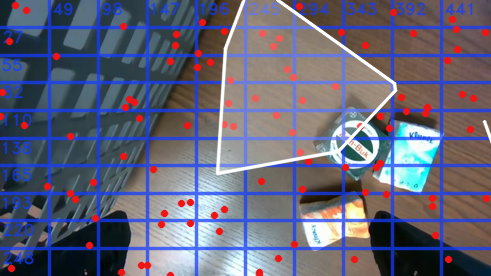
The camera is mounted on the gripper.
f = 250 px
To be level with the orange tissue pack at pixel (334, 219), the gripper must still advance 147mm.
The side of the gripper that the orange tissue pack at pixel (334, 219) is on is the right.
